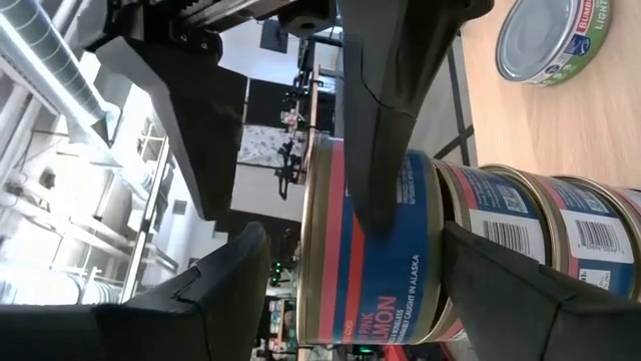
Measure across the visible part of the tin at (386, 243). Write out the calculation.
Real span ≈ 4.3 cm
Edges: (301, 239), (439, 246)
Span in the image = √((439 − 301)² + (246 − 239)²) = 138 px
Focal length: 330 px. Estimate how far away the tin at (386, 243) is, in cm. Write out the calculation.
Distance from the camera = focal length × real span / span in the image = 330 × 4.3 / 138 = 10.3 cm
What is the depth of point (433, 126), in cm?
242.0
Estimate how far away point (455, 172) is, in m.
0.13
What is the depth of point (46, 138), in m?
2.52
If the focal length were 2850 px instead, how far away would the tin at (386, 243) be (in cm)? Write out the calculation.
Distance from the camera = focal length × real span / span in the image = 2850 × 4.3 / 138 = 88.8 cm
